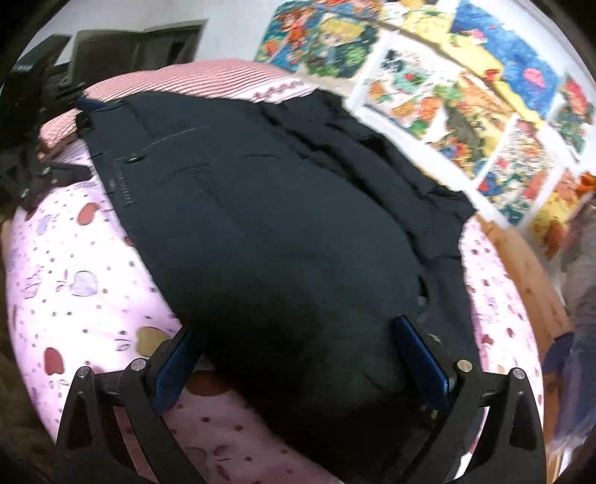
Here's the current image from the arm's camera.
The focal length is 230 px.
Measured from the camera, the point at (485,200) sits behind the point at (412,207) by 0.35 meters.
Measured from the camera, the point at (372,108) sits behind the point at (323,158) by 0.42 meters.
Measured from the camera, the point at (476,265) sits behind the point at (441,373) by 0.29 meters.
The real-world distance between the point at (323,158) and the point at (488,146) is approximately 0.76 meters.
The point at (412,207) and the point at (372,108) sit about 0.62 meters from each other.
The actual distance between the point at (441,373) and the point at (485,200) is close to 0.95 meters.
The camera depth at the point at (488,146) is 0.58 meters.
